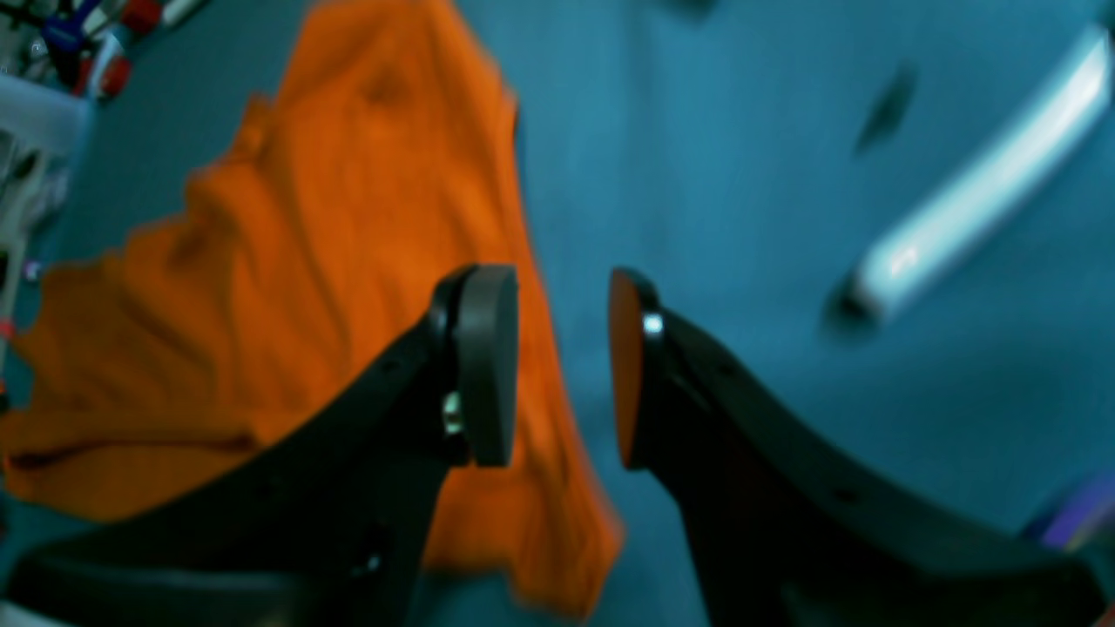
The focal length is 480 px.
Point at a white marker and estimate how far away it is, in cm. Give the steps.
Position in the image: (927, 245)
Edge pixels: (973, 159), (1019, 204)
Span in the image = sqrt((1019 - 973)**2 + (204 - 159)**2) = 64 px
Real span ~ 2.0 cm
Depth = focal length * real span / span in the image = 480 * 2.0 / 64 = 15.0 cm
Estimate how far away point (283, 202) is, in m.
0.319
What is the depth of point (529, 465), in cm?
21.1
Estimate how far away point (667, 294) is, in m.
0.199
